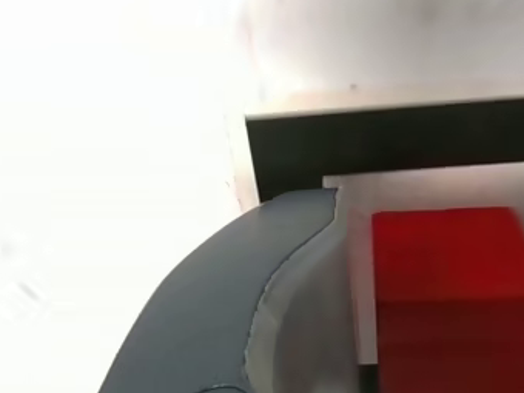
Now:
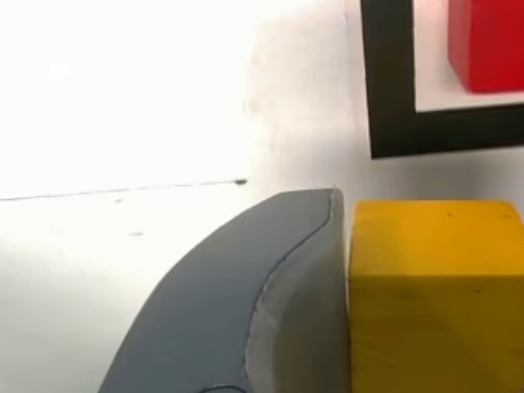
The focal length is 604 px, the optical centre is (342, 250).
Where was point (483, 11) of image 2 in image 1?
[390, 354]
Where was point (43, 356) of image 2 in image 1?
out of view
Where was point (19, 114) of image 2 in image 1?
out of view
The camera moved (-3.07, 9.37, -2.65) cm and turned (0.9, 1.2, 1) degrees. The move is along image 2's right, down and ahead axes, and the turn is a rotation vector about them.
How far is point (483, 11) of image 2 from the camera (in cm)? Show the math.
Match in image 1: (390, 354)
Lens distortion: small
With the camera's turn undone = (390, 354) rotated by (-0.9, -1.2, -1) degrees = (379, 363)
Disparity in y = 363 - 11 = 352 px
Pixels from centre = 363 - 250 = 113 px
Depth = (focal length * move down - pixels from centre * move ahead) / disparity = (604 * 9.37 - 113 * (-2.65)) / 352 = (5659.48 - (-299.45)) / 352 = 5958.93 / 352 = 16.9 cm
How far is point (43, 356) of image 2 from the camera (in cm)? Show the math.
Match in image 1: out of view, so can't triangulate
Estimated depth ≈ 28.9 cm
